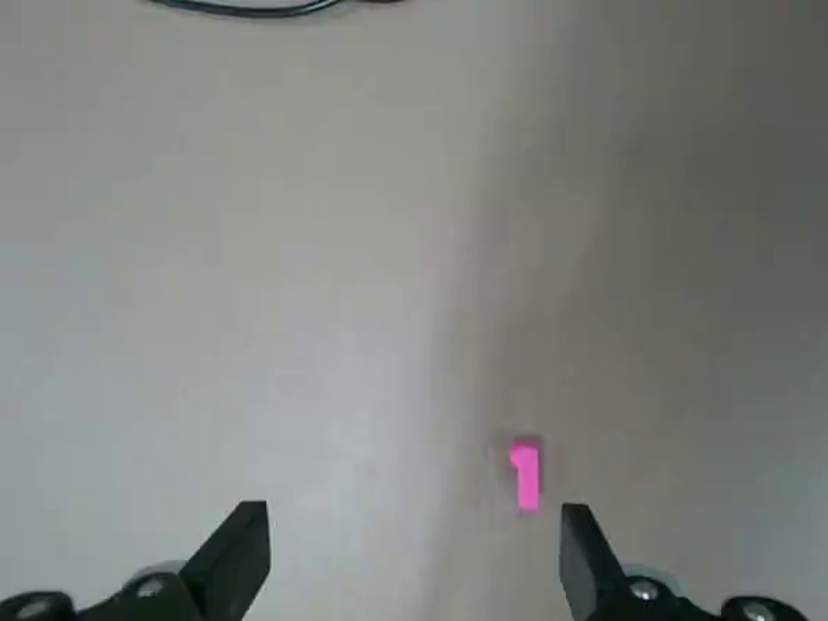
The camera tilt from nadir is 9°.
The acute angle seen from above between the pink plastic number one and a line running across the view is 89°.
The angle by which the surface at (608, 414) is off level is 0°.
